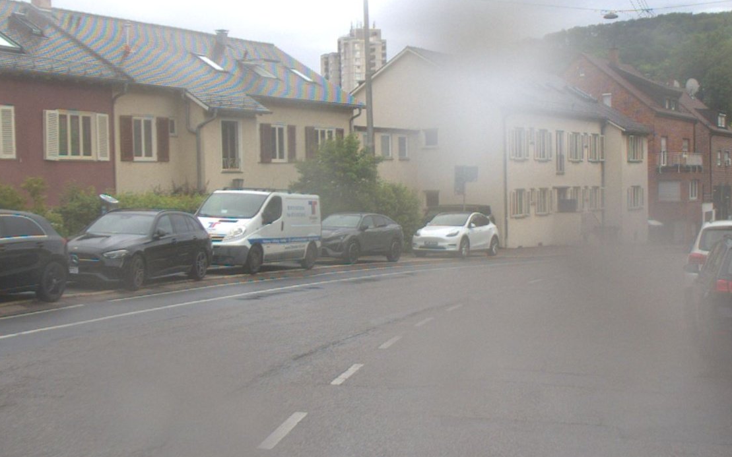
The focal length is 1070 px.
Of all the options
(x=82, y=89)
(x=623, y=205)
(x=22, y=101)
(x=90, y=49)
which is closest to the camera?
(x=22, y=101)

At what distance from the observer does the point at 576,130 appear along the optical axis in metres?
58.2

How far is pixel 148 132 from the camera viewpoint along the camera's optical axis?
3677 centimetres

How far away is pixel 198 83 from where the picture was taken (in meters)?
38.8

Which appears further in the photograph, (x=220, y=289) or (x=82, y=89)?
(x=82, y=89)

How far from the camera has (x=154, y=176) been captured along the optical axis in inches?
1446

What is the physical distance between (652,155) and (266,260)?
4969cm

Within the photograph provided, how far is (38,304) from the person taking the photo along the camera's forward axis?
17.6 metres

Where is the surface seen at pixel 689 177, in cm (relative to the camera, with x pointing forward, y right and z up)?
(7037, 2145, 326)

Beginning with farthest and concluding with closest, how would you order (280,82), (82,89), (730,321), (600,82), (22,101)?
(600,82) → (280,82) → (82,89) → (22,101) → (730,321)

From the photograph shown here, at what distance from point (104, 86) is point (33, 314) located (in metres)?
18.9

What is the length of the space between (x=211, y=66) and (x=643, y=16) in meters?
16.4

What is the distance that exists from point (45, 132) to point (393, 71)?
2371cm

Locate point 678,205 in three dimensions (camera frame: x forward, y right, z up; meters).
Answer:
(70.36, 20.71, 1.45)

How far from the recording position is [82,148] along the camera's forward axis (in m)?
33.9

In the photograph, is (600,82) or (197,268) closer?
(197,268)

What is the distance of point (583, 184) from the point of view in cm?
5891

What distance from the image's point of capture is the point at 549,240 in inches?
2159

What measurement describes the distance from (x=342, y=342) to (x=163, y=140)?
81.0 feet

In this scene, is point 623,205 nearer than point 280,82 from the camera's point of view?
No

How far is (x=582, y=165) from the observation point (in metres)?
58.9

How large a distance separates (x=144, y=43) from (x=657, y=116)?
41.4 m

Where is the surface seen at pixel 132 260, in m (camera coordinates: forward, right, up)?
(20.21, -4.41, -0.57)
